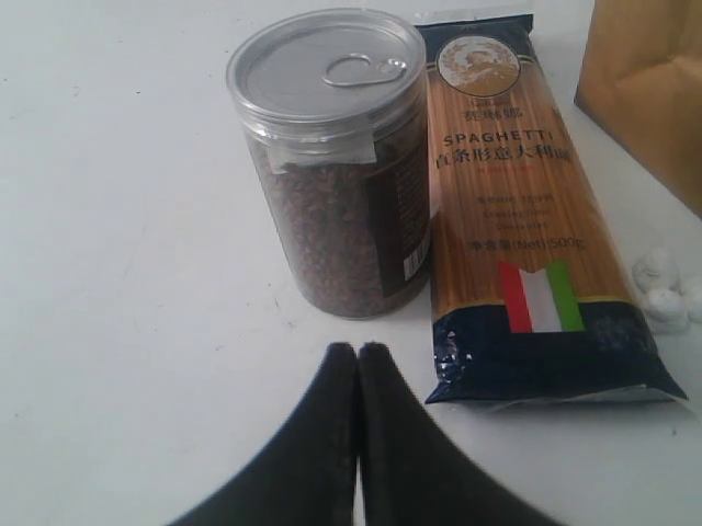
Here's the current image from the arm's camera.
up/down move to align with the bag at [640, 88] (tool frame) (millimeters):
46 up
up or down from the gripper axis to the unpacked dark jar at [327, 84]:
up
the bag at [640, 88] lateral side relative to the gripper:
right
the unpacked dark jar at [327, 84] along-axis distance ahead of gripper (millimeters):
98
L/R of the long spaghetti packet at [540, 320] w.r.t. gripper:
right
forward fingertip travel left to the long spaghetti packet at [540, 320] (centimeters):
10
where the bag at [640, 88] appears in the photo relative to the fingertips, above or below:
above
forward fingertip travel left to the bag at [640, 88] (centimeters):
19
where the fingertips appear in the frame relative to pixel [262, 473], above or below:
above
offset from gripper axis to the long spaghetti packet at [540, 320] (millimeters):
76 right / 38 down
